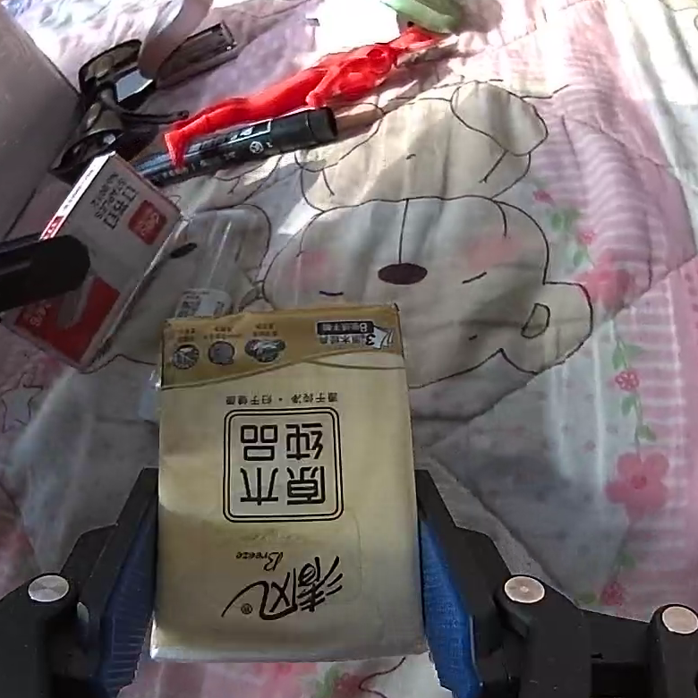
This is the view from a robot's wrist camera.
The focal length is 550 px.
Query: Moving straight at a fixed speed, which of the cream packet near (x=285, y=439) or the tape roll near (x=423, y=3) would take the camera fewer seconds to touch?
Result: the cream packet
Query: Would a robot be mistaken if it reported that the cream packet near (x=285, y=439) appears left of the tape roll in the camera image?
Result: no
Query: Which horizontal direction in the image must a gripper holding the tape roll go to deliver it to the cream packet near (x=285, y=439), left or right?
Result: left
Query: Rejecting the object shown lower in the frame, which of the cream packet near (x=285, y=439) or the tape roll would be chosen?
Result: the tape roll
